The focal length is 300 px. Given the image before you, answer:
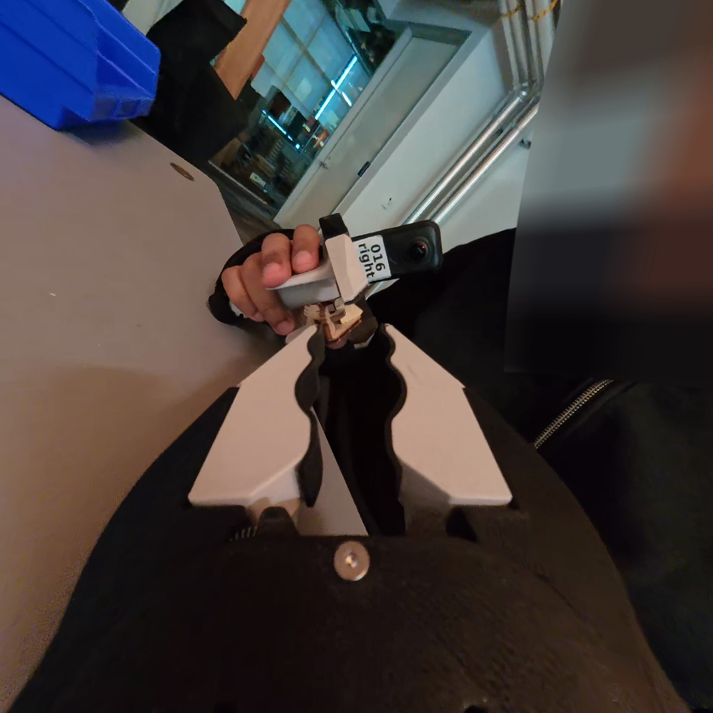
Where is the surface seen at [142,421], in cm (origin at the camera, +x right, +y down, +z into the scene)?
(-10.4, 3.2, 14.6)

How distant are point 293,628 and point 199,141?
240.7cm

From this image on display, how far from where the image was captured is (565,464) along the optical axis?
0.218 m

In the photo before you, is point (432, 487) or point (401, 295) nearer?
point (432, 487)

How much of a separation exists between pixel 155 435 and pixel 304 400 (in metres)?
0.097

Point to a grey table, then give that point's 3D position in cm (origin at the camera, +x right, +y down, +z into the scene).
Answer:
(96, 270), at (-16.7, -5.5, 19.2)

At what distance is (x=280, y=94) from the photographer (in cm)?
447.9

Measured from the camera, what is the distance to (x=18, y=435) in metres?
0.110

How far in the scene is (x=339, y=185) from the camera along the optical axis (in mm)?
3248

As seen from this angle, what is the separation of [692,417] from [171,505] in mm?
293

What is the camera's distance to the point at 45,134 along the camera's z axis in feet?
0.851

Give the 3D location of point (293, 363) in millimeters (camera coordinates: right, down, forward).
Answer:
(-22, 2, 105)

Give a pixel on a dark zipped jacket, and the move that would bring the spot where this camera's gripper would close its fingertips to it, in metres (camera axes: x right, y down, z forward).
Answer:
[571, 409], offset (0.160, 0.053, 0.070)

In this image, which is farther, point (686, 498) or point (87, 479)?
point (686, 498)

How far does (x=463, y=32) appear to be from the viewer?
2.538 m

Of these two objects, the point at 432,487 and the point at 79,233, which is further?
the point at 79,233

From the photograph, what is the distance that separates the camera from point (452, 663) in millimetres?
40

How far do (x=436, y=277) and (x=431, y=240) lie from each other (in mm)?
85

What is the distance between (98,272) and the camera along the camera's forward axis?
193 millimetres
